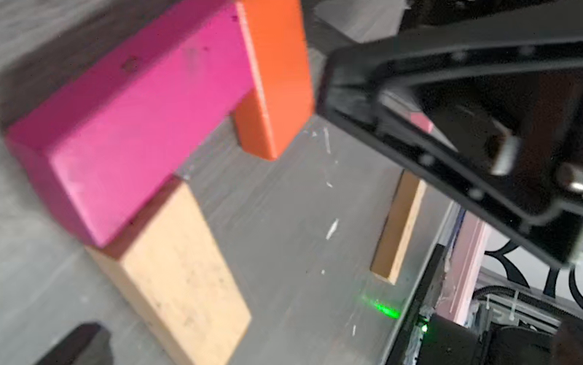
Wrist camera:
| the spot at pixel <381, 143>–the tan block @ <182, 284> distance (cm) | 6.9 |
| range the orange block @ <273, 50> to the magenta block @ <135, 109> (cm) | 5.2 |
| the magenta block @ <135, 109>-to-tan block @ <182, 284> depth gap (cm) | 3.8 |
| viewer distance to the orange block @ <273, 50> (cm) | 14.5 |
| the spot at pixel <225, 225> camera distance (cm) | 18.0 |
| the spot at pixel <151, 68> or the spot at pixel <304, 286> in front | spot at pixel <151, 68> |
